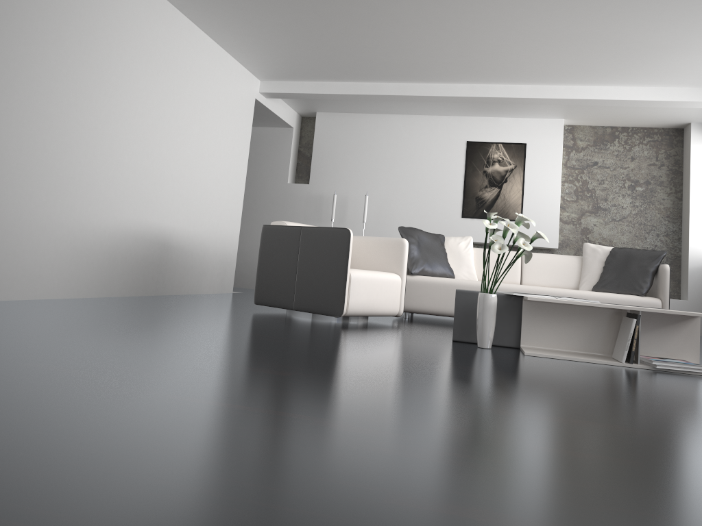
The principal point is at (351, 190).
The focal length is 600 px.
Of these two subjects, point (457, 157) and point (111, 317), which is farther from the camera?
point (457, 157)

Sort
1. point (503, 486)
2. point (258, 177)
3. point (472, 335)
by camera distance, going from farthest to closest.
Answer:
point (258, 177) > point (472, 335) > point (503, 486)

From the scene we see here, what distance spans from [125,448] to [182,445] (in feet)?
0.35

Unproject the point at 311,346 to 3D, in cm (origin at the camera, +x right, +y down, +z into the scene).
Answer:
(-19, 73, 285)

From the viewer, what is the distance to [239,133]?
6701 millimetres

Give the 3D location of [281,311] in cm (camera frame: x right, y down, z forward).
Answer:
(-55, 96, 480)

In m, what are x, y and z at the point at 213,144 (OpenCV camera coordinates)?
(-1.39, -0.47, 6.11)

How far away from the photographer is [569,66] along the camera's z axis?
5803 millimetres

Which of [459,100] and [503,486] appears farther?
[459,100]

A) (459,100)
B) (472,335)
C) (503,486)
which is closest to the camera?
(503,486)

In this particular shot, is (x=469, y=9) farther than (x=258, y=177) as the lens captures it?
No

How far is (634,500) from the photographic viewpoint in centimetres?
111

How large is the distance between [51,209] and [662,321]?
12.6ft

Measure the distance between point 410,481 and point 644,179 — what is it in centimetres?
738

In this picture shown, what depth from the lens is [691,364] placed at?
3.16 m

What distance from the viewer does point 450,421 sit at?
1590mm

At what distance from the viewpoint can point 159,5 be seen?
16.5ft

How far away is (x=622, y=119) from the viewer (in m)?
7.38

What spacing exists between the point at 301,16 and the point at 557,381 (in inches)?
149

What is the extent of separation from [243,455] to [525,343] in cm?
274

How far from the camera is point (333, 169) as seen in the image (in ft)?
26.9

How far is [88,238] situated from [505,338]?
2950mm

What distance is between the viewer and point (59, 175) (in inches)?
158
